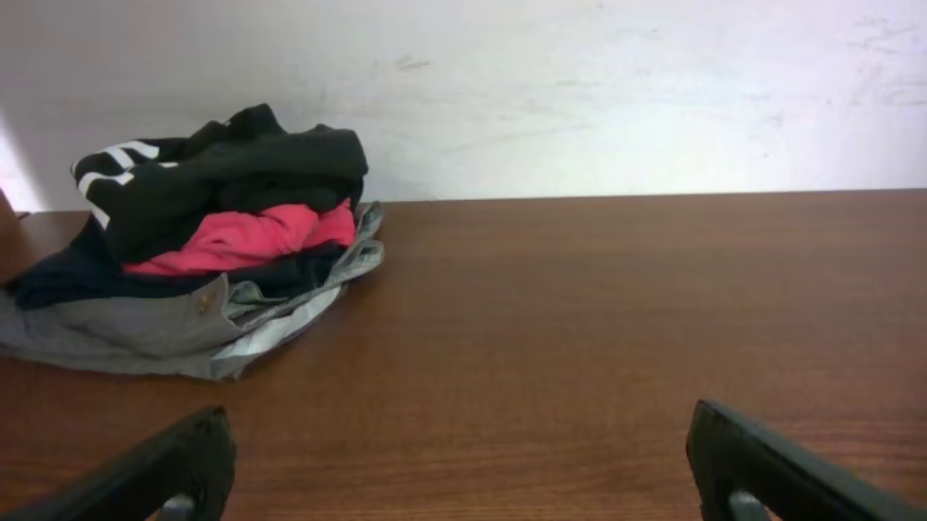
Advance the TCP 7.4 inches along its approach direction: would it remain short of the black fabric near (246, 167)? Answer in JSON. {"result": true}
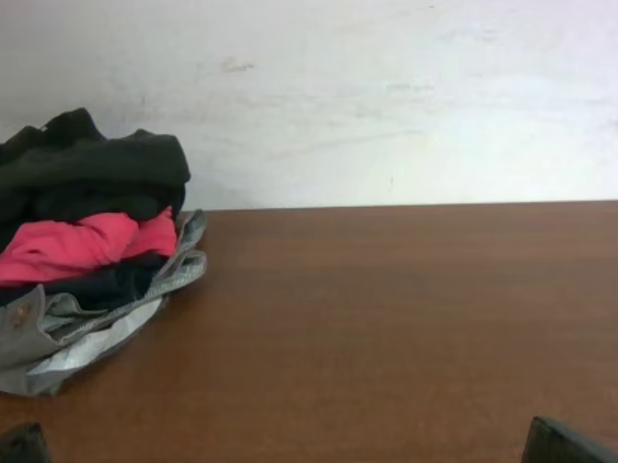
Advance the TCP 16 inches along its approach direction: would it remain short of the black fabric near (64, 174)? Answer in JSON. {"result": false}
